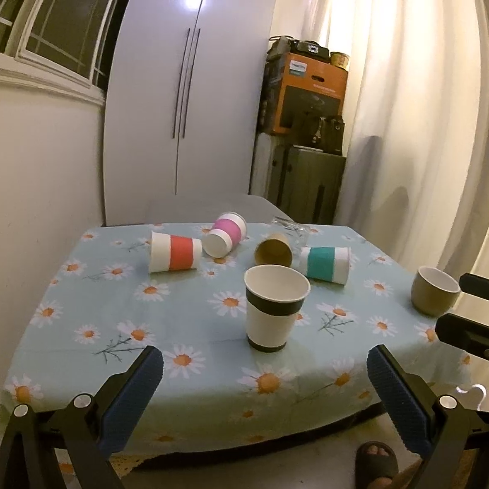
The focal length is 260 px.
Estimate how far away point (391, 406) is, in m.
0.084
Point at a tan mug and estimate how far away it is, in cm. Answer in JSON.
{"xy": [434, 290], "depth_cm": 38.4}
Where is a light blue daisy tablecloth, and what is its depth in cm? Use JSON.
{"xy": [108, 315], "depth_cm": 31.4}
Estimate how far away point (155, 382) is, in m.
0.098
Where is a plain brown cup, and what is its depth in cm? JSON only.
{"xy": [274, 249], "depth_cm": 46.4}
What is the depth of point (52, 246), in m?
0.764
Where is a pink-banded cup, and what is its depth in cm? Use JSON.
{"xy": [225, 239], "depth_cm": 47.7}
